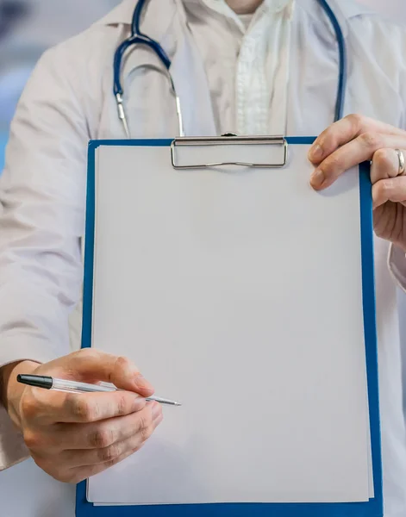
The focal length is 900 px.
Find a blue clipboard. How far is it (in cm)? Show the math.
Pixel: (371, 367)
Endpoints: (169, 140), (296, 514)
Apparent span = sqrt((296 - 169)^2 + (514 - 140)^2) = 395 px
Real span: about 30.7 cm
Distance from the camera = focal length * real span / apparent span = 900 * 30.7 / 395 = 69.9 cm
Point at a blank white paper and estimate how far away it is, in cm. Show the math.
Pixel: (235, 327)
Endpoints: (191, 148), (274, 500)
Apparent span = sqrt((274 - 191)^2 + (500 - 148)^2) = 362 px
Real span: about 28.5 cm
Distance from the camera = focal length * real span / apparent span = 900 * 28.5 / 362 = 70.9 cm
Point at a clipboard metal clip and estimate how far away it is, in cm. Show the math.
Pixel: (230, 142)
Endpoints: (171, 150), (287, 149)
Apparent span = sqrt((287 - 171)^2 + (150 - 149)^2) = 116 px
Real span: about 9.4 cm
Distance from the camera = focal length * real span / apparent span = 900 * 9.4 / 116 = 72.9 cm
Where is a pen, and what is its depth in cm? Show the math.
Pixel: (79, 386)
Endpoints: (17, 377), (179, 403)
Apparent span = sqrt((179 - 17)^2 + (403 - 377)^2) = 164 px
Real span: about 10.8 cm
Distance from the camera = focal length * real span / apparent span = 900 * 10.8 / 164 = 59.3 cm
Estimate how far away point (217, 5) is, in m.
0.932
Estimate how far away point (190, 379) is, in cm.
70.5
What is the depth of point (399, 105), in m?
0.907
